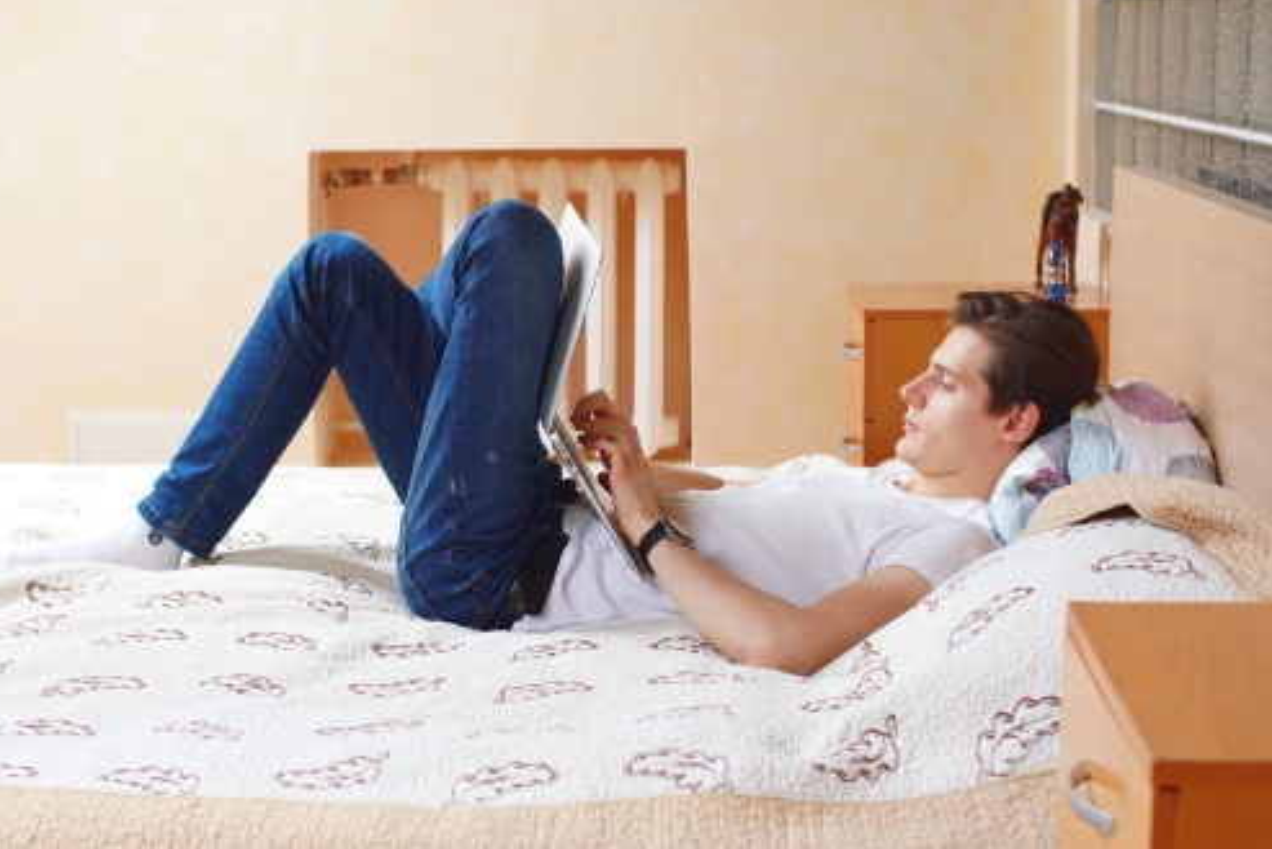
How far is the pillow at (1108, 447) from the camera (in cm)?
194.0
